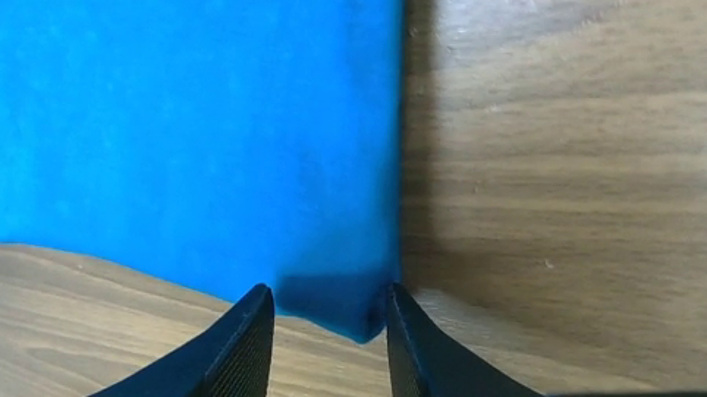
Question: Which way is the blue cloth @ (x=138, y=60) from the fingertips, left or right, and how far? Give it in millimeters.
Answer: 50 millimeters to the left

